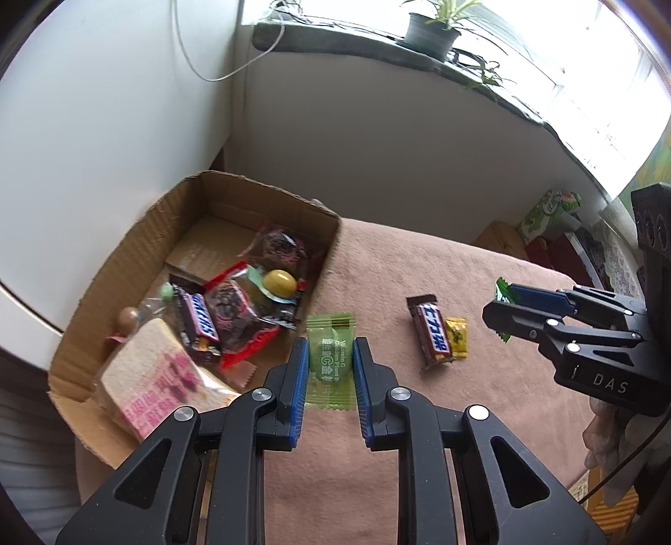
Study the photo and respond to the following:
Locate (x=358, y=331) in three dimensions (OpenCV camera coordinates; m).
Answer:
(0.028, 0.052, 0.250)

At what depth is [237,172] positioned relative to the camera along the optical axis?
76.0cm

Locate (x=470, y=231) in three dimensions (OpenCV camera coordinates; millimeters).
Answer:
(590, -197, 962)

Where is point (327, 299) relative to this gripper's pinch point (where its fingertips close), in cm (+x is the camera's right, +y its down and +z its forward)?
(-0.3, -1.4, 13.1)

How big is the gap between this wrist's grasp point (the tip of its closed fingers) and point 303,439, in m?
0.116

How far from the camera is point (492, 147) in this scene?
616mm

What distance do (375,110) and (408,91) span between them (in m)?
0.105

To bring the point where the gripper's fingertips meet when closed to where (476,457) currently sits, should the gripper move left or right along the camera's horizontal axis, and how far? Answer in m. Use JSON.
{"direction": "right", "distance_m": 0.040}

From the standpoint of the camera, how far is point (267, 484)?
159 millimetres

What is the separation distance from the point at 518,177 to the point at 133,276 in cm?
105.2

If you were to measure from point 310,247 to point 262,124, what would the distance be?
56.8cm

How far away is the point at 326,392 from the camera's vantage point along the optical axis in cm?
10.6

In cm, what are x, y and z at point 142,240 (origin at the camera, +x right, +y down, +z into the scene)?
(-17.7, -3.6, 19.5)

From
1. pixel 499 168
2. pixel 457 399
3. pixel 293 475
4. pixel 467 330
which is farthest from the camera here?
pixel 499 168

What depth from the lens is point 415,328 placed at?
26.4 cm

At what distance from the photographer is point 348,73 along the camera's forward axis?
0.483 metres

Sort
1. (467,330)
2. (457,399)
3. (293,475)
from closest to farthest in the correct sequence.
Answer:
(293,475), (457,399), (467,330)

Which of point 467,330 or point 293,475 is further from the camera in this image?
point 467,330

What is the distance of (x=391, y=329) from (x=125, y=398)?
25.3cm

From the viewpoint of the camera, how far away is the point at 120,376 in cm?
13.9

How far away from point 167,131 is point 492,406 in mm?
593

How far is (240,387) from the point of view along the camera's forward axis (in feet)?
0.619

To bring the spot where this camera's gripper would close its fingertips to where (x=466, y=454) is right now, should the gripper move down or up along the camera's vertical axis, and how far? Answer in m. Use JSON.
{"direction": "down", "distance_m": 0.017}

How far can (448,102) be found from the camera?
516 mm

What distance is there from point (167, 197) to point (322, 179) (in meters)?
0.640

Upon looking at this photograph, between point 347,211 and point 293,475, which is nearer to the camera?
point 293,475

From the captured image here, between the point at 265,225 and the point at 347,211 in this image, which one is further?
the point at 347,211
